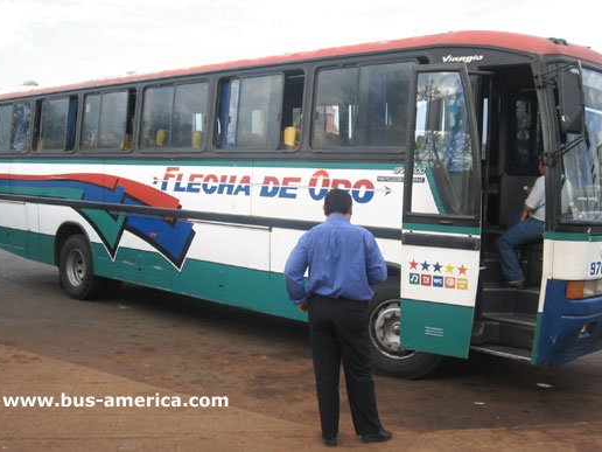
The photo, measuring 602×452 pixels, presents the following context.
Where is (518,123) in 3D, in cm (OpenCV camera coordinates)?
(218, -103, 713)

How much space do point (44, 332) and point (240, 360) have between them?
253 centimetres

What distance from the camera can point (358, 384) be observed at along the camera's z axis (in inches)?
187

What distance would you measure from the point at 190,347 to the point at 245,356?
709mm

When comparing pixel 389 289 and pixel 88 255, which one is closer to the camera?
pixel 389 289

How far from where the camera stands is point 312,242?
474 cm

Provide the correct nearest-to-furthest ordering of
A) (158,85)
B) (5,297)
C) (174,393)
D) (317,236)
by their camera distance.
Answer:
(317,236)
(174,393)
(158,85)
(5,297)

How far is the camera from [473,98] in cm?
570

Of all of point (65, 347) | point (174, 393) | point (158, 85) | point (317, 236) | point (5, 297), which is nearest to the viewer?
point (317, 236)

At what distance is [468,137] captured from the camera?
5767 mm

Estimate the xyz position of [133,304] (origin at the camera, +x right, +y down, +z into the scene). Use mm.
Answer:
(-2410, 1126, 10363)

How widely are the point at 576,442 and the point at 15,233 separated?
9210mm

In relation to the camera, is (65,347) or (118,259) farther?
(118,259)

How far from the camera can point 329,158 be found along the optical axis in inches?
269

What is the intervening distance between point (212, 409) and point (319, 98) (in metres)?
3.18

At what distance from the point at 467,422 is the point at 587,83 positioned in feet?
9.53

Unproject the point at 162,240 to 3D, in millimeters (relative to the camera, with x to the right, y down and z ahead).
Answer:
(-1681, 170, 8744)

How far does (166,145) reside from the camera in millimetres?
8759

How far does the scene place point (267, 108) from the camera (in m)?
7.55

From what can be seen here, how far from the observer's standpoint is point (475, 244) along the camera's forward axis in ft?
18.6

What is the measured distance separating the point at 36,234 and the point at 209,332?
13.1 feet

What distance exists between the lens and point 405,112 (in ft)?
20.8
